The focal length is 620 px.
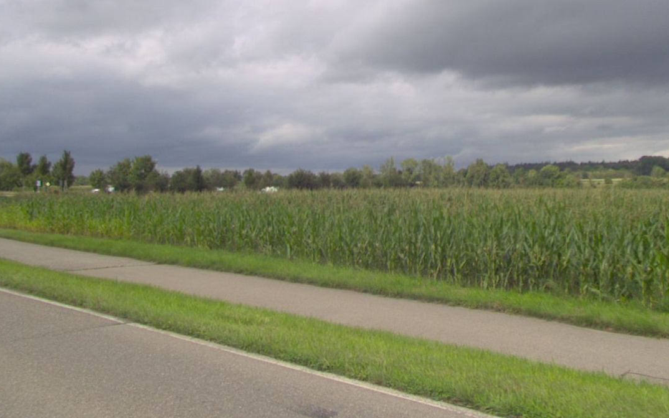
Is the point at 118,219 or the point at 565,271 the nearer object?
the point at 565,271

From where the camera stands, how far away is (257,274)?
14219 mm

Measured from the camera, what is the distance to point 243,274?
14290 millimetres

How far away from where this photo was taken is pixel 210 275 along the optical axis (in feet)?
48.6

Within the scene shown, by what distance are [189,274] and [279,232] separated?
15.1 ft

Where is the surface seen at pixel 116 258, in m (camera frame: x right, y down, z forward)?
(-6.31, 1.40, 18.00)

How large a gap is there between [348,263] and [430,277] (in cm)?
220

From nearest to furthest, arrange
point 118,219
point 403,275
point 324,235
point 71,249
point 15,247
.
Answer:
point 403,275 → point 324,235 → point 71,249 → point 15,247 → point 118,219

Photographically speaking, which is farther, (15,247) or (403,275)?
(15,247)

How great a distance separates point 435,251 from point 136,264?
8.57 metres

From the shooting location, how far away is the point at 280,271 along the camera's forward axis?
46.0 feet

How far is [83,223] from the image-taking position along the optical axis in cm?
2598

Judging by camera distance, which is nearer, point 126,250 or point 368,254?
point 368,254

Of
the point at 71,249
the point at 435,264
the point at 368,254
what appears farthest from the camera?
the point at 71,249

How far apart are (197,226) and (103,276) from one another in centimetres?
533

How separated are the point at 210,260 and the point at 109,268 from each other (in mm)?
2733

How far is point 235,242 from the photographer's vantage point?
775 inches

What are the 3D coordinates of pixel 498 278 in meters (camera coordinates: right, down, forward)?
(3.57, 1.48, 13.78)

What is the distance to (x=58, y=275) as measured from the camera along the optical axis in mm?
13429

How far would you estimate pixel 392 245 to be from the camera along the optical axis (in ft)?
45.6

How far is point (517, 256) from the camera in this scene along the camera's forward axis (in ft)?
39.1

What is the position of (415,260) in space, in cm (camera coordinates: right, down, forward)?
(195, 121, 1523)

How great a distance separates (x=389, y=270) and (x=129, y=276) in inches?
236
